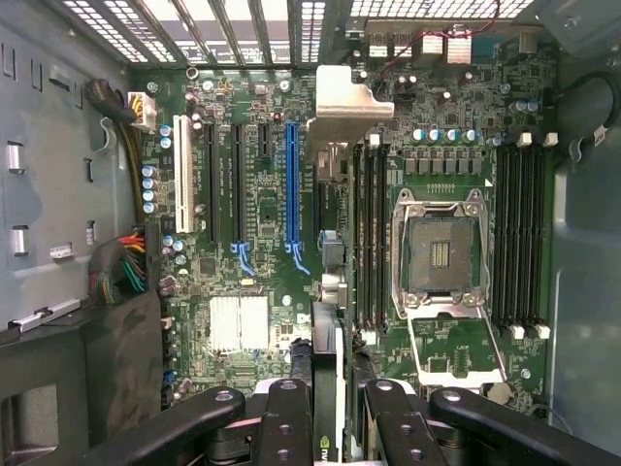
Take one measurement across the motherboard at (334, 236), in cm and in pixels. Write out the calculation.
Actual size ≈ 30.2 cm
Edge pixels: (162, 244), (548, 227)
Size in pixels = √((548 - 162)² + (244 - 227)²) = 386 px
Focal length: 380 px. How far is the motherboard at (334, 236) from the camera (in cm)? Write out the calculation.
Distance from the camera = focal length × actual size / size in pixels = 380 × 30.2 / 386 = 29.7 cm
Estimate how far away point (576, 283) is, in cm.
27.8
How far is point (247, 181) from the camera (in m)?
0.29
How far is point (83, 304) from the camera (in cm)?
22.1
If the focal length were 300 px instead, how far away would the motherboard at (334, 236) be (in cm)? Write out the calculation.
Distance from the camera = focal length × actual size / size in pixels = 300 × 30.2 / 386 = 23.5 cm
